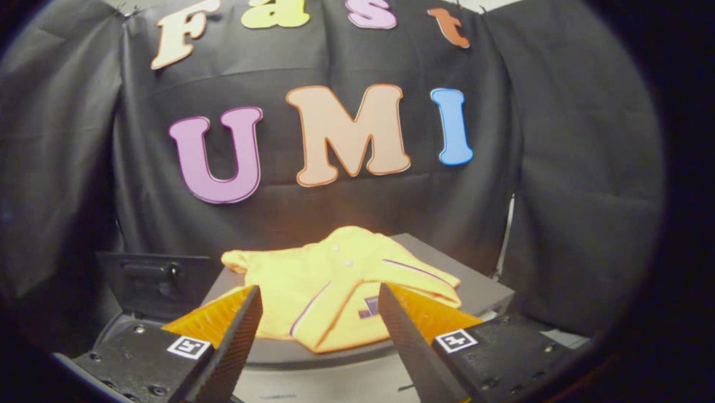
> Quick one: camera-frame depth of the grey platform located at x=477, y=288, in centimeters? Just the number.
25.7
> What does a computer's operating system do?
It manages the computer's hardware and lets other programs run on it.
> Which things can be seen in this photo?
A yellow garment on a dark grey platform, colourful letters on a black curtain, and two gripper fingers with black-and-white markers are in view.
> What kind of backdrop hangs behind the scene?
A black fabric curtain hangs behind the scene.
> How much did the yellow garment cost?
The photo can't tell.
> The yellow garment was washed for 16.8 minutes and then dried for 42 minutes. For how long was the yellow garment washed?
16.8 minutes
